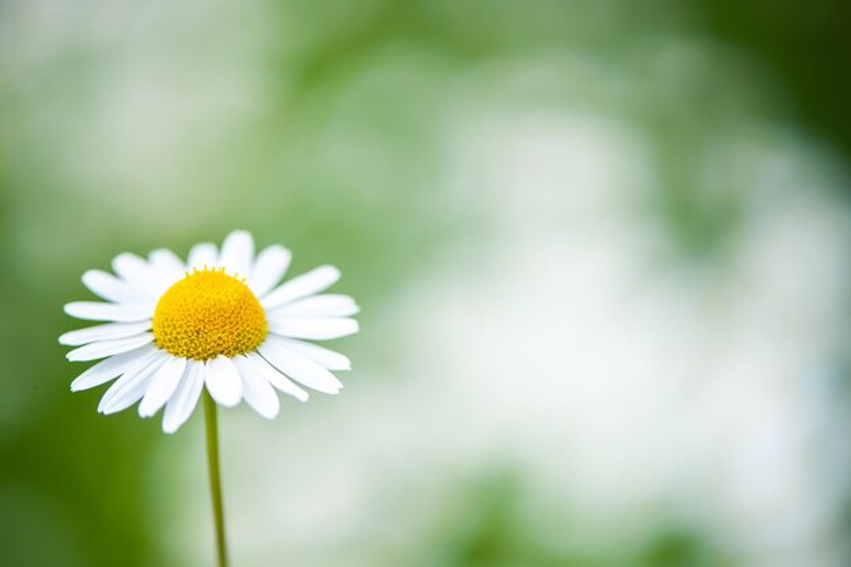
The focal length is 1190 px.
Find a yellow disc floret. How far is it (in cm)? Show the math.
Location: (208, 317)
Edges: (154, 318), (265, 316)
Size in pixels = √((265 - 154)² + (318 - 316)²) = 111 px
Physical size ≈ 1.5 cm
Distance from the camera = focal length · physical size / size in pixels = 1190 · 1.5 / 111 = 16.1 cm
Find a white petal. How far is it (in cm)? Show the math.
Location: (103, 332)
Edges: (59, 340), (150, 325)
Size in pixels = √((150 - 59)² + (340 - 325)²) = 92 px
Physical size ≈ 1.3 cm
Distance from the camera = focal length · physical size / size in pixels = 1190 · 1.3 / 92 = 16.8 cm
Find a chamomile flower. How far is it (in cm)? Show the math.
Location: (210, 329)
Edges: (60, 340), (354, 321)
Size in pixels = √((354 - 60)² + (340 - 321)²) = 295 px
Physical size ≈ 4.0 cm
Distance from the camera = focal length · physical size / size in pixels = 1190 · 4.0 / 295 = 16.1 cm
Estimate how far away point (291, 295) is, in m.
0.18
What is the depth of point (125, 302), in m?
0.17
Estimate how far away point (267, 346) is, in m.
0.17
